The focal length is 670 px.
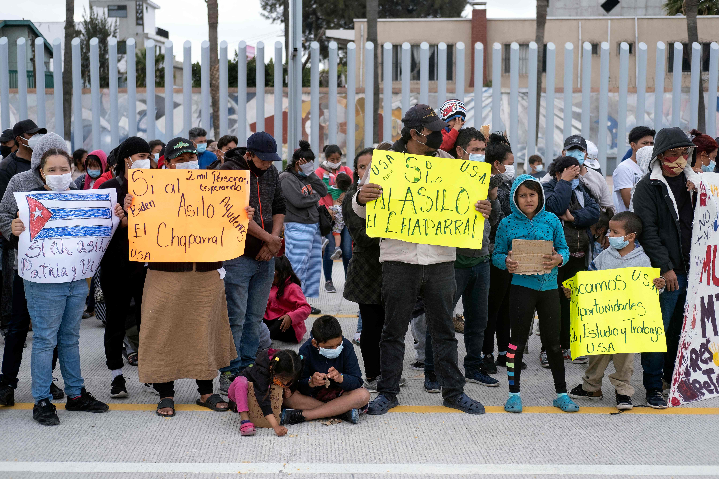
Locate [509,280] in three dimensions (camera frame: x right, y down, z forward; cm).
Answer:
(123, 34, 551)

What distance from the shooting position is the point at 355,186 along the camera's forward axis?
15.9ft

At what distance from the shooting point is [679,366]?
4.70 meters

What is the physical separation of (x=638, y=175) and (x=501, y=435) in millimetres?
3426

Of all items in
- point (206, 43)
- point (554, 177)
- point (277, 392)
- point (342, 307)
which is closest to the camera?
point (277, 392)

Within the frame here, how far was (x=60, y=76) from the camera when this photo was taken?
43.6 feet

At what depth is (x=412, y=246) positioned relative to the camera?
174 inches

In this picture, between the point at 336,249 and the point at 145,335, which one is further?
the point at 336,249

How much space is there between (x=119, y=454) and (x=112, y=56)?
36.2 feet

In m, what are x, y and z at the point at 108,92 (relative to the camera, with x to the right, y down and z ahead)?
(-5.92, -3.48, 15.84)

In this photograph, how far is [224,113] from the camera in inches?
521

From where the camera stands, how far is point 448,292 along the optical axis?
14.8ft

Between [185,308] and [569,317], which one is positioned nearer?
[185,308]

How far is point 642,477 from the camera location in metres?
3.64

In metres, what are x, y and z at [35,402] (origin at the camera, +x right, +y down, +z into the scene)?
(-2.09, 1.05, 4.33)

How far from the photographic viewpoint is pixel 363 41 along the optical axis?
2472 cm

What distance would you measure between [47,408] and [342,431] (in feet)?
6.22

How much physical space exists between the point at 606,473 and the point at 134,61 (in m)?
12.5

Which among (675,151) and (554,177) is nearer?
(675,151)

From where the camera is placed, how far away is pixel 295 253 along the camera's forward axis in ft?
25.7

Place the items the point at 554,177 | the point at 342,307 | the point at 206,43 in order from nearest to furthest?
the point at 554,177 < the point at 342,307 < the point at 206,43

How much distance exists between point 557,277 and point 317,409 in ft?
6.77

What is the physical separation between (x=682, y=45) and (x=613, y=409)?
11.8 meters
